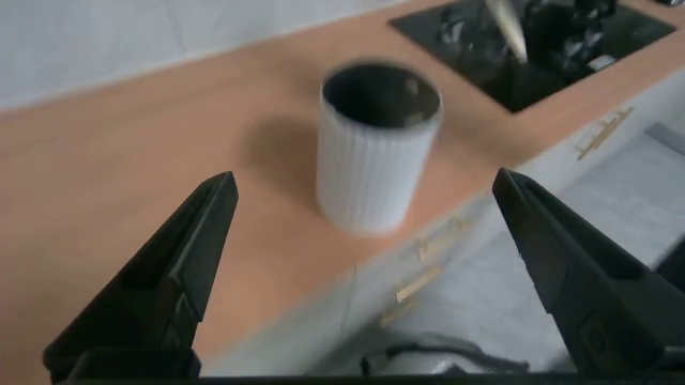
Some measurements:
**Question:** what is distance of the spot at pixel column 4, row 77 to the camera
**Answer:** 61.5 cm, roughly.

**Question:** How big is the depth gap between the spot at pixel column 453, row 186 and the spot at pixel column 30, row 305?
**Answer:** Something like 18.1 cm.

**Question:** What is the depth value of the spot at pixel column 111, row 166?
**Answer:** About 58.6 cm from the camera.

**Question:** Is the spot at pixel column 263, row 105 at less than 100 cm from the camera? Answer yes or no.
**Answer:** Yes

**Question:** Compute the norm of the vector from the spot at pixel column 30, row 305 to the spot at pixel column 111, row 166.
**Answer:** Roughly 24.2 cm.

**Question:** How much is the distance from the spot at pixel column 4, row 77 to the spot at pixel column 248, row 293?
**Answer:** Just about 61.0 cm.

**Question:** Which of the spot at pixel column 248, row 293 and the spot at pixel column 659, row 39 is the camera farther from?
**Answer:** The spot at pixel column 659, row 39, I'd say.

